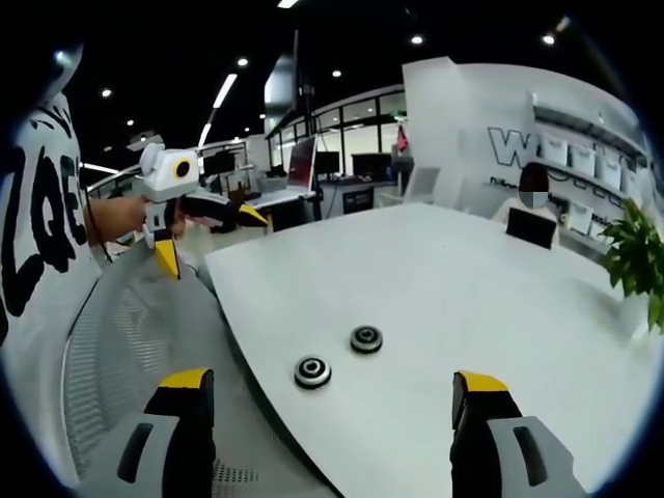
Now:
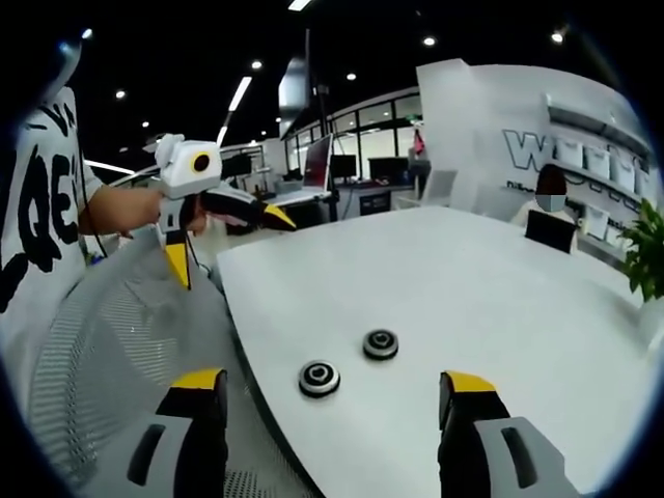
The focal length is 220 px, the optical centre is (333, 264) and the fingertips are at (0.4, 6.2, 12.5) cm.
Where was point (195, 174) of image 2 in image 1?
[177, 179]
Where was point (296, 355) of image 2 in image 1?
[288, 350]
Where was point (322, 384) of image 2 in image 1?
[315, 377]
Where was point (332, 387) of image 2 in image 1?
[324, 379]
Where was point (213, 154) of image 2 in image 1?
[193, 160]
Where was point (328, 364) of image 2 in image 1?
[320, 359]
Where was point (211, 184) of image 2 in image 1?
[190, 188]
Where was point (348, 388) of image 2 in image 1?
[338, 380]
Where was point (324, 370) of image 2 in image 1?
[316, 364]
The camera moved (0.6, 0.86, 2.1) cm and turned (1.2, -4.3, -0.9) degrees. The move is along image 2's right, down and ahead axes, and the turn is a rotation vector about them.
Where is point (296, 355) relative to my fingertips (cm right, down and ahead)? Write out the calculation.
Match in image 1: (288, 350)
Lens distortion: small
Without the rotation = (288, 350) rotated by (-1.2, 4.3, 0.9) degrees = (303, 354)
Disparity in x = 303 - 296 = 7 px, too small to triangulate
Depth by eye ≈ 25.4 cm
Right of the camera ≈ -4.7 cm
Down from the camera ≈ 11.3 cm
Offset = (right, down, depth) - fingertips = (-4.7, 11.3, 25.4) - (0.4, 6.2, 12.5) = (-5.1, 5.1, 12.9) cm
Would closing now pinch that exact spot? no
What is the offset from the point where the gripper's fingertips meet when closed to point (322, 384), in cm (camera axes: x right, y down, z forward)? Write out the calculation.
Match in image 1: (315, 377)
Lens distortion: too large to triangulate
Depth by eye ≈ 19.4 cm
Right of the camera ≈ -1.1 cm
Down from the camera ≈ 11.8 cm
Offset = (right, down, depth) - fingertips = (-1.1, 11.8, 19.4) - (0.4, 6.2, 12.5) = (-1.5, 5.6, 6.9) cm
Would closing now pinch that exact spot? no
